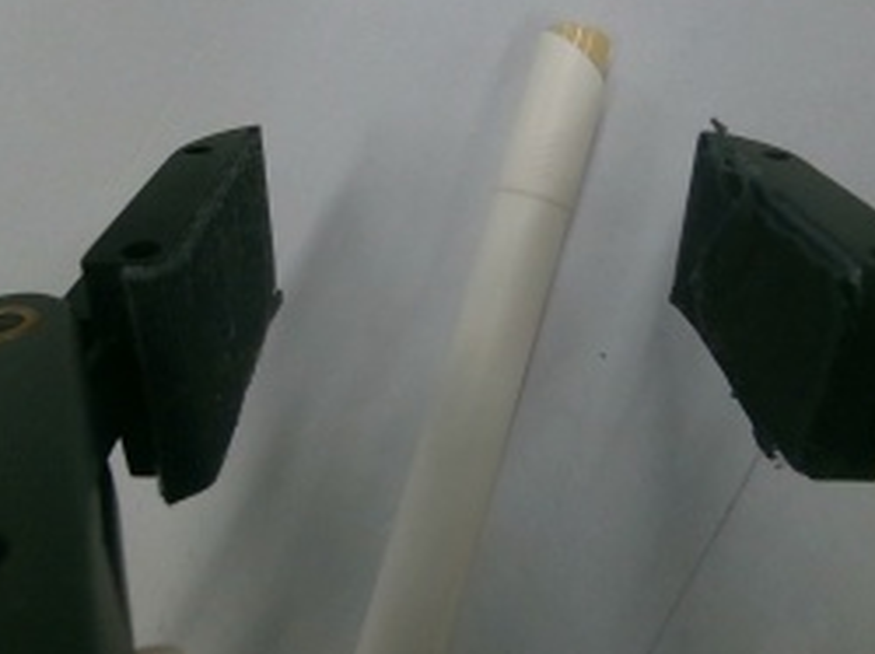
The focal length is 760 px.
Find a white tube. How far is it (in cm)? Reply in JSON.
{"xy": [460, 445], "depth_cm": 11.2}
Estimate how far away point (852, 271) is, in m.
0.073
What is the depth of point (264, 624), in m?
0.120
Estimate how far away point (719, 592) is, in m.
0.117
